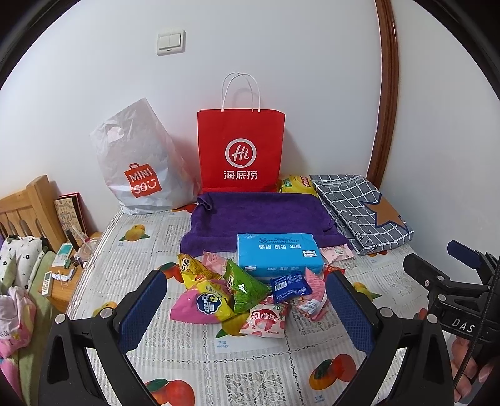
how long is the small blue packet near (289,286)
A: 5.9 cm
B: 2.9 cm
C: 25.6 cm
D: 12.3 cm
A

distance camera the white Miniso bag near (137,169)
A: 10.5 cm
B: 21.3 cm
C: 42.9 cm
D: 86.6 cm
C

